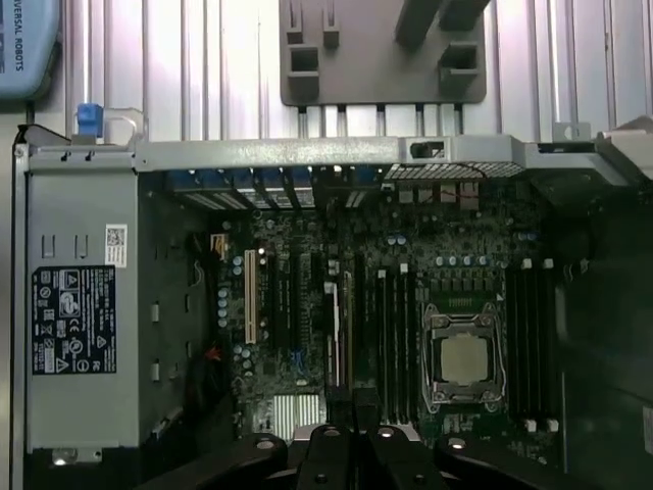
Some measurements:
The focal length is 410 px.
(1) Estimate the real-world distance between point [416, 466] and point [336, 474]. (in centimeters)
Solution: Close to 1.9 centimeters.
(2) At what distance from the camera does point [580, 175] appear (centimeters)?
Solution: Approximately 27.7 centimeters.
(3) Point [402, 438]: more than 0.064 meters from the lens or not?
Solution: Yes.
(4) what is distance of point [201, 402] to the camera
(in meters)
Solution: Roughly 0.310 meters from the viewpoint.
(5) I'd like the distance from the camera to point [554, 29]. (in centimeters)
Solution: Estimated at 41.5 centimeters.
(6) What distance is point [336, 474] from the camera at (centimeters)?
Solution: Maybe 8.9 centimeters.
